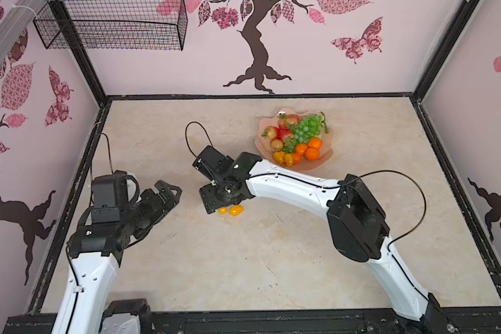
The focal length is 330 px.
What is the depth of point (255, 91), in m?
1.25
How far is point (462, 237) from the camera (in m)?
0.90
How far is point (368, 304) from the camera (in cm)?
79.8
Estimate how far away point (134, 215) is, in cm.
66.0
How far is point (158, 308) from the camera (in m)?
0.80
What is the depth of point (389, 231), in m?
0.60
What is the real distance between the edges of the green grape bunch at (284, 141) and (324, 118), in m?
0.14
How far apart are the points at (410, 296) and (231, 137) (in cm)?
67.5
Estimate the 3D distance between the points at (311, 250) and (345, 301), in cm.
13.7
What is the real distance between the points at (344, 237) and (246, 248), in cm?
40.0
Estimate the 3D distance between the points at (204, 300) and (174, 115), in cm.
61.5
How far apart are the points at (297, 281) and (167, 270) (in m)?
0.33
